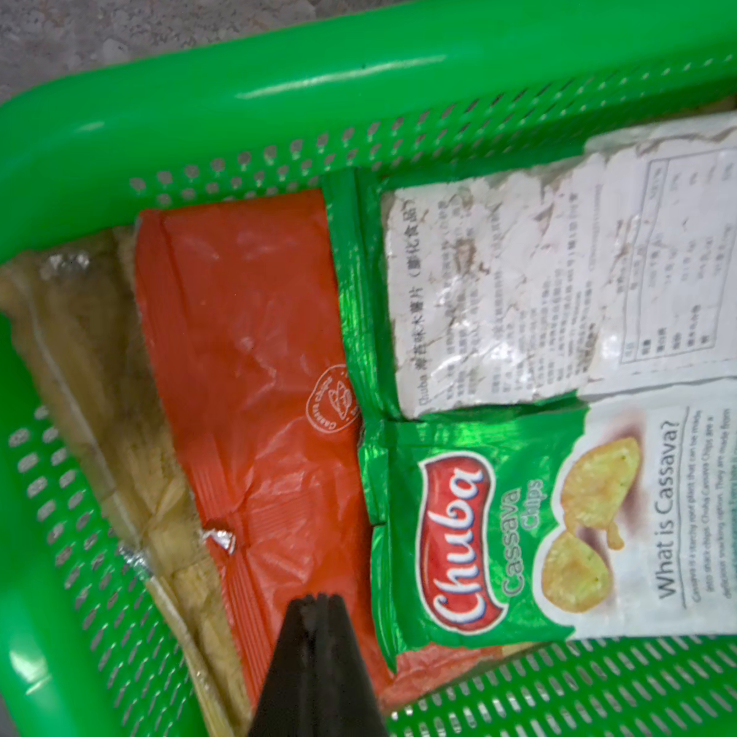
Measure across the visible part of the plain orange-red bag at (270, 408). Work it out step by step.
Physical size ≈ 20.4 cm
Edges: (192, 207), (386, 706)
Size in the image = √((386 - 192)² + (706 - 207)²) = 535 px
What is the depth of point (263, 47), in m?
0.093
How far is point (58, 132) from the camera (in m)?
0.092
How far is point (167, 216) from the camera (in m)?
0.121
